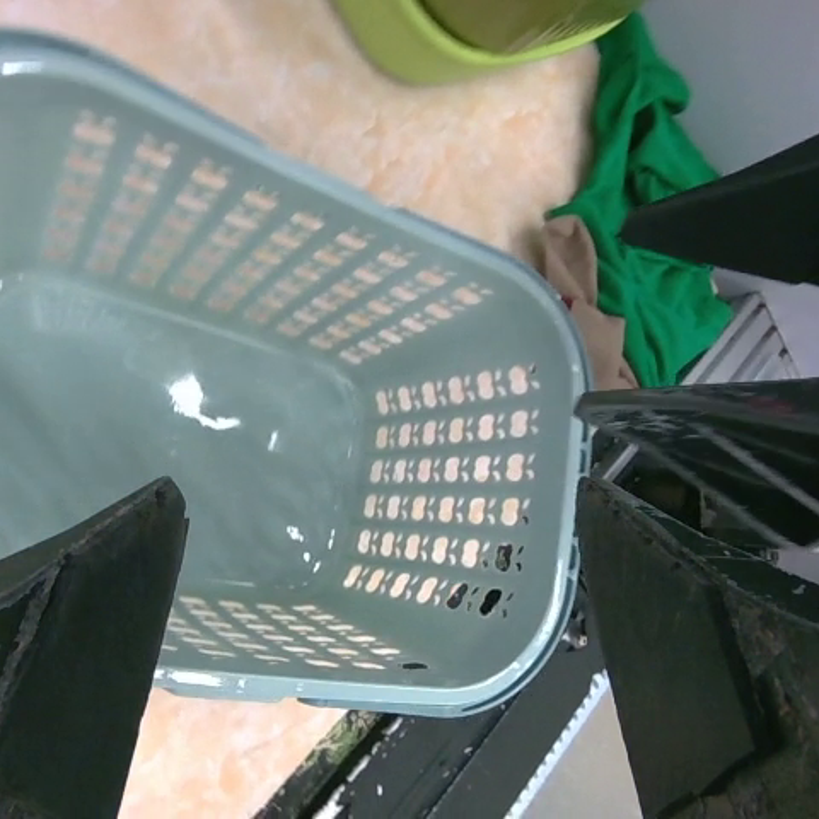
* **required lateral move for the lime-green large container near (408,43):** right
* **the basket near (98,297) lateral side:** left
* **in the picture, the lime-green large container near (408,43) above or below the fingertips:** above
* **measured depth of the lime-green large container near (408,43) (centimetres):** 43.8
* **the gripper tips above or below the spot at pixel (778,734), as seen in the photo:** above
